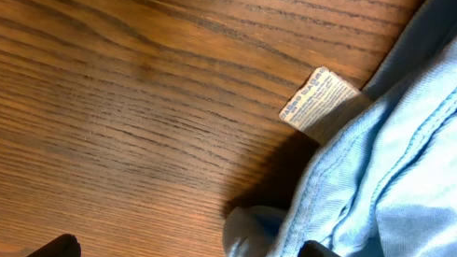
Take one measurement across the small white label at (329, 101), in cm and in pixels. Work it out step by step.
Actual size: about 2.7 cm
Opposite edges: (303, 132), (346, 81)
Size in pixels = sqrt((346 - 303)^2 + (132 - 81)^2) = 67 px
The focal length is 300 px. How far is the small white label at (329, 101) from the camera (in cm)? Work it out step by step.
Depth = focal length * actual size / size in pixels = 300 * 2.7 / 67 = 12.1 cm
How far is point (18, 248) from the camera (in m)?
0.19
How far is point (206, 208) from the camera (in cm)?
16.4
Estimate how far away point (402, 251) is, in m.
0.15
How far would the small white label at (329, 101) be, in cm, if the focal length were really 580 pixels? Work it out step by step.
Depth = focal length * actual size / size in pixels = 580 * 2.7 / 67 = 23.4 cm
